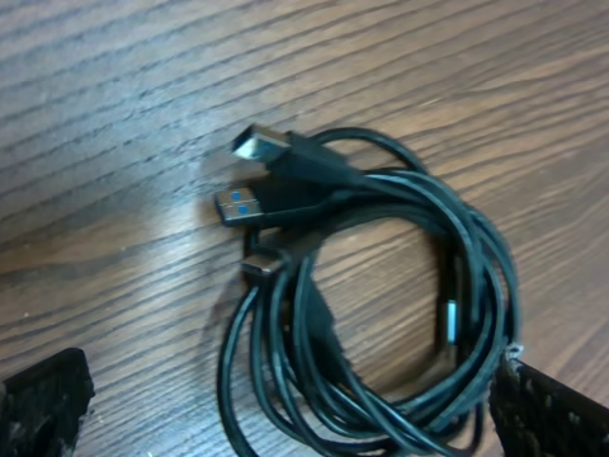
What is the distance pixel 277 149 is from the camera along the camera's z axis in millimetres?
122

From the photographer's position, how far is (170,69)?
144 mm

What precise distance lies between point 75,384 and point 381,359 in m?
0.135

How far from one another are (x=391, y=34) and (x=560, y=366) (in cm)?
21.4

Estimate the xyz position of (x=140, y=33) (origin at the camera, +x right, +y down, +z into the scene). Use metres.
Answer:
(-0.056, -0.066, 0.138)

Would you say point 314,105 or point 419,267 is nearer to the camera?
point 314,105

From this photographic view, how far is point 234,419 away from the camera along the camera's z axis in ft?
0.494

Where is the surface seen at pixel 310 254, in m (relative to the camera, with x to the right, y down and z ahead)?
(0.002, 0.009, 0.152)

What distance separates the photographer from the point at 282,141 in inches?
4.79

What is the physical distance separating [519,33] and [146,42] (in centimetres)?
18.7

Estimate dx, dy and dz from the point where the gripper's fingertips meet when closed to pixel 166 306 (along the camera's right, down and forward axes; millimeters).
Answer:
(-47, -6, 52)

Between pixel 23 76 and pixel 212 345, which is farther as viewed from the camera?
pixel 212 345

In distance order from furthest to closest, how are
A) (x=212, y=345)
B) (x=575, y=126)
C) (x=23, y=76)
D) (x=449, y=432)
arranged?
1. (x=575, y=126)
2. (x=449, y=432)
3. (x=212, y=345)
4. (x=23, y=76)

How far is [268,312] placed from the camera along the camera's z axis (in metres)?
0.150

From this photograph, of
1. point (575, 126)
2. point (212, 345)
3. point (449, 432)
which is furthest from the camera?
point (575, 126)

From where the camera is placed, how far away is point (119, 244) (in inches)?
5.47

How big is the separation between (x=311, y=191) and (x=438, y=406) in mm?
110

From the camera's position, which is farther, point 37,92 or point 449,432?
point 449,432

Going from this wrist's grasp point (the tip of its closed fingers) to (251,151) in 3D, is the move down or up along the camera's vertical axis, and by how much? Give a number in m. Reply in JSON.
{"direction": "up", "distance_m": 0.057}

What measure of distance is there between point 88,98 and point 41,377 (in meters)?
0.092

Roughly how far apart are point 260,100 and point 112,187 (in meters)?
0.063

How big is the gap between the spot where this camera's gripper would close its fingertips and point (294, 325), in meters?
0.055

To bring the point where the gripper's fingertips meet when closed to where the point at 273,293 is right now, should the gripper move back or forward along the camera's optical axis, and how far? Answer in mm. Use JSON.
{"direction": "forward", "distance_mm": 52}

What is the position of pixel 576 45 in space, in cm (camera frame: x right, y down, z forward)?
(15.6, -10.5, 23.7)

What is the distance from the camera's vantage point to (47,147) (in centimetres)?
12.8

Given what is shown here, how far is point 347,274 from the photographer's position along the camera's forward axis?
179mm

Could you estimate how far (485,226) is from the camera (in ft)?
0.619
